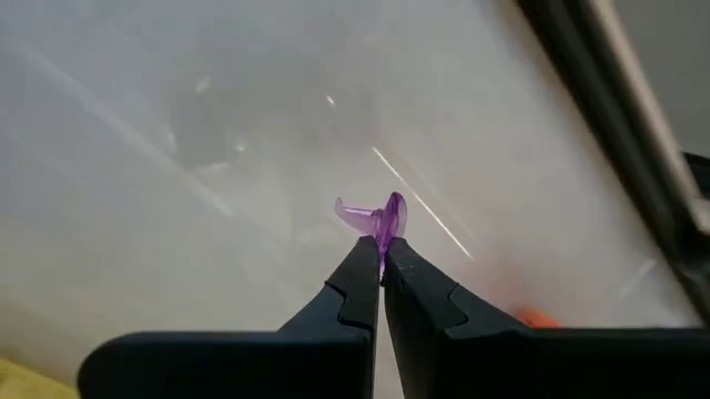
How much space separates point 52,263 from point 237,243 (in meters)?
0.09

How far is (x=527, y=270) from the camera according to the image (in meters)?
0.24

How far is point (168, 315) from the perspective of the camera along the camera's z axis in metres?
0.20

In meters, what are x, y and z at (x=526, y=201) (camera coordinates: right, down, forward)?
(0.107, 0.002, 0.222)

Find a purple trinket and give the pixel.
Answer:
(375, 216)

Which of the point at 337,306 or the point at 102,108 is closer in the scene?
the point at 337,306

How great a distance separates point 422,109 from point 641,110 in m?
0.13

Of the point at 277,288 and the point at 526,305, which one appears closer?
the point at 277,288

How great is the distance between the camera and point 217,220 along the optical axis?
18.3 centimetres

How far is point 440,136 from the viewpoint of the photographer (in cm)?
19.5

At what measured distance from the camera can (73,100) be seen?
15.3 centimetres

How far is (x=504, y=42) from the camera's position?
0.612 ft

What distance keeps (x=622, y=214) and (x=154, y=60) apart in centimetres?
29.2

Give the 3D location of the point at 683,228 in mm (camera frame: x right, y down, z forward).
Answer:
(226, 21, 244)

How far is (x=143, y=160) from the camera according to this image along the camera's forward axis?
0.17 metres

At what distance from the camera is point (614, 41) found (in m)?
0.19

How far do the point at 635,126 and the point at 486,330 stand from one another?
0.22m

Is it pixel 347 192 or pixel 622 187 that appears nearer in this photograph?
pixel 347 192
